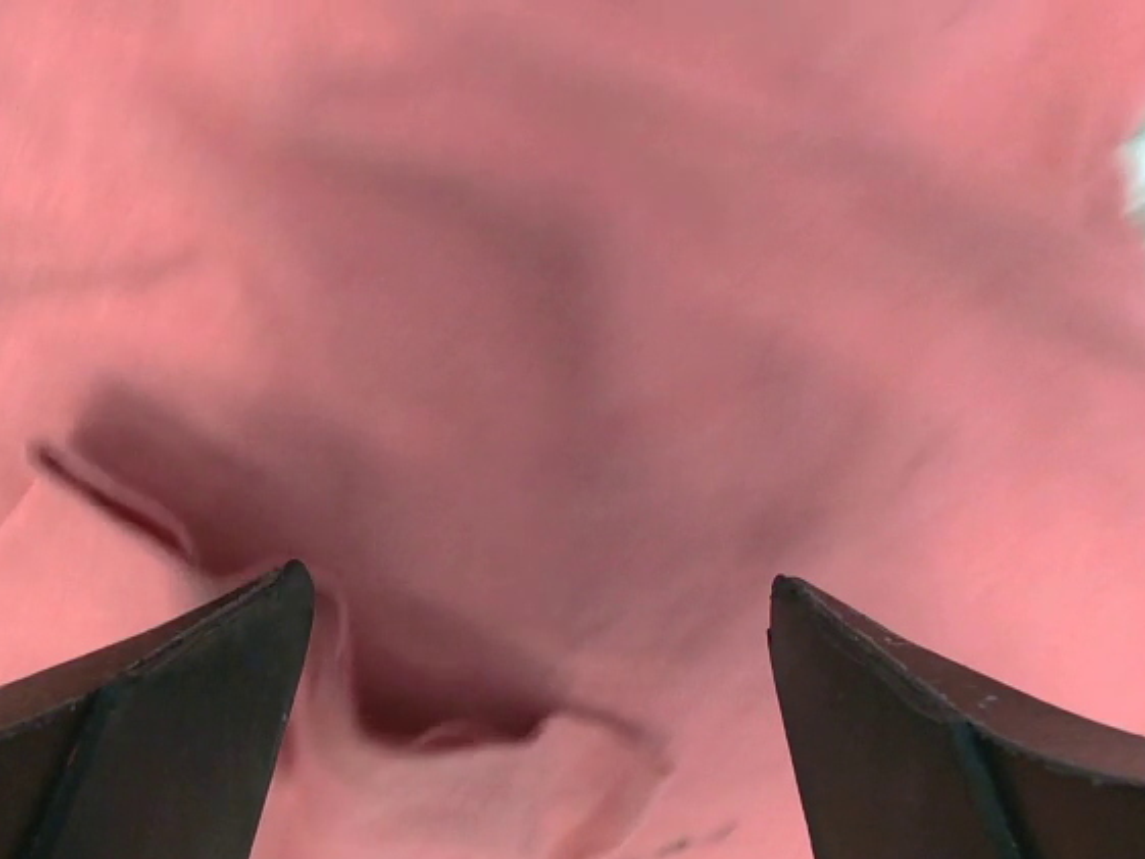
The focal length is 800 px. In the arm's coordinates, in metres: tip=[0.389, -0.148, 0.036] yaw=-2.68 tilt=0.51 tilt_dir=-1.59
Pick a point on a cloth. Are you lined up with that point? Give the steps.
Cloth: pixel (560, 321)
Going straight down, the gripper lands at: (513, 533)
Error right in the image ~ 0.010 m
Error up in the image ~ 0.044 m
Image right, in the arm's axes = (cos(yaw), sin(yaw)) = (cos(-2.68), sin(-2.68)) = (-0.895, -0.445)
Image up, in the arm's axes = (-sin(yaw), cos(yaw)) = (0.445, -0.895)
Move = error right * image right + error up * image up = 0.010 * (-0.895, -0.445) + 0.044 * (0.445, -0.895) = (0.011, -0.044) m
Target = tip + move = (0.389, -0.148) + (0.011, -0.044) = (0.400, -0.192) m
Distance to move = sqrt(0.011**2 + (-0.044)**2) = 0.045 m
Lined up (within 0.02 m)? 0.045 >= 0.02, so no
